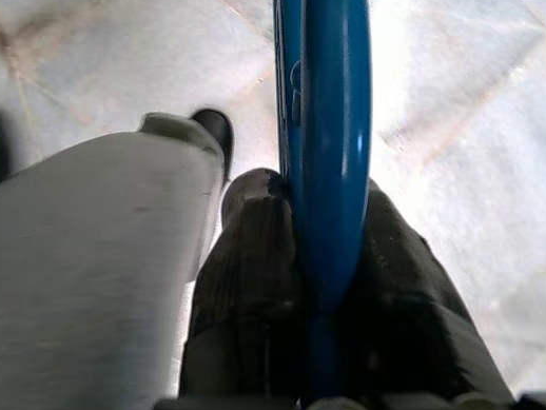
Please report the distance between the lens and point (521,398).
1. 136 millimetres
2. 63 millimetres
2.
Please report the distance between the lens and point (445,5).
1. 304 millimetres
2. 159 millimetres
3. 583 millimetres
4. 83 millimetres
3.
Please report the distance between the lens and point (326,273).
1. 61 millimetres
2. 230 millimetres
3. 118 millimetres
1.
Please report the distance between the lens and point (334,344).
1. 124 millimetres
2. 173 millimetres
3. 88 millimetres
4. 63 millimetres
4.
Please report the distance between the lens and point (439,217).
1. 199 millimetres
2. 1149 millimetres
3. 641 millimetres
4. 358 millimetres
3.
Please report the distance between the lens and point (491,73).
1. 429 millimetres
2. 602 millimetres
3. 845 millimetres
2.
